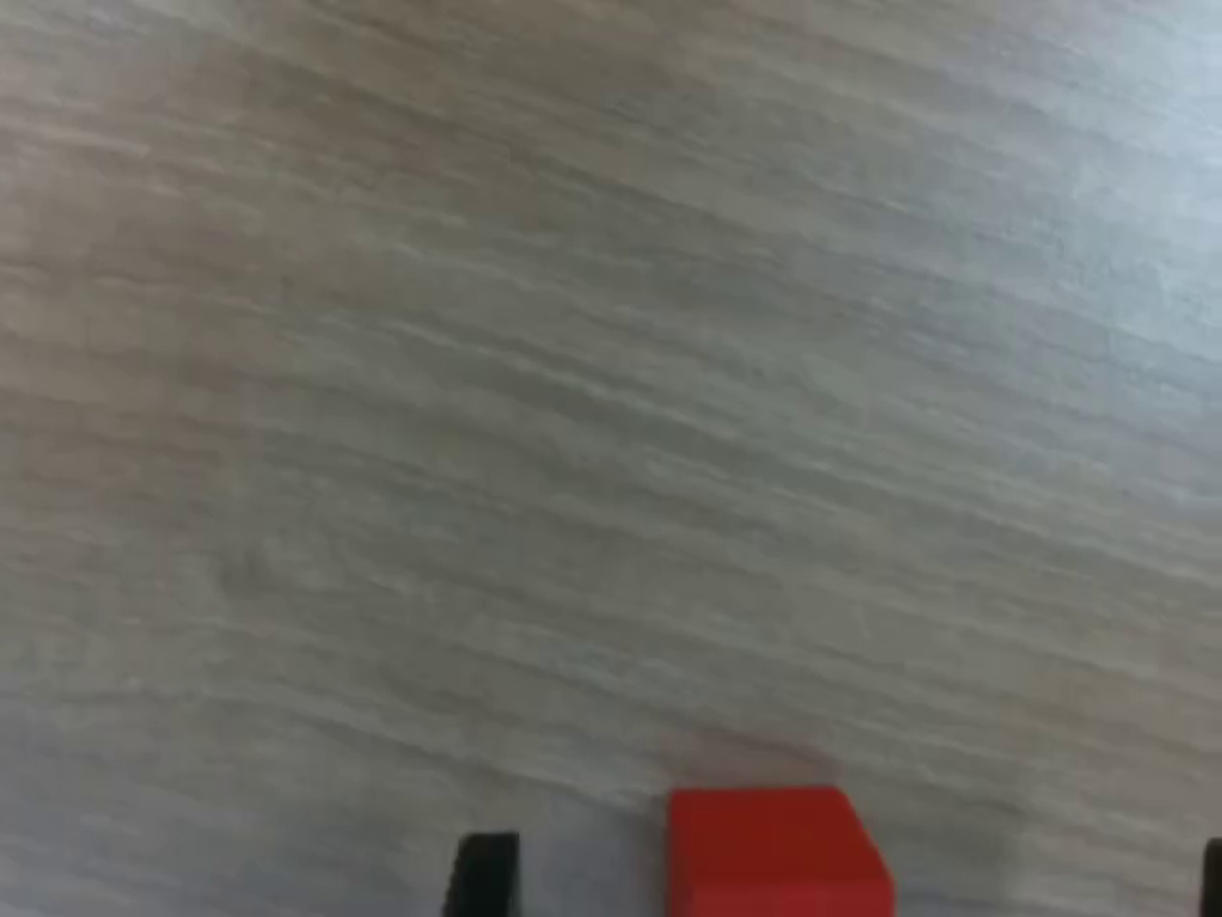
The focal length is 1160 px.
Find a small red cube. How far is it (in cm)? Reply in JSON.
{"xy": [753, 851], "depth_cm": 15.1}
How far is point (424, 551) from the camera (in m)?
0.159
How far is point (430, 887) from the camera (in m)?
0.168
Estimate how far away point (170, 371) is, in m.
0.152
